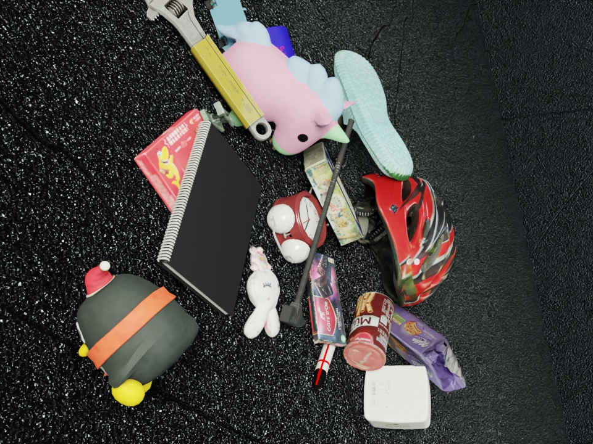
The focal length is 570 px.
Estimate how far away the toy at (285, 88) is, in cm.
80.9
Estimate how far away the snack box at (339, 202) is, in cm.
95.4
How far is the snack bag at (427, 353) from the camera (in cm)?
101.5
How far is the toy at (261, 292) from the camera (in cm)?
77.2
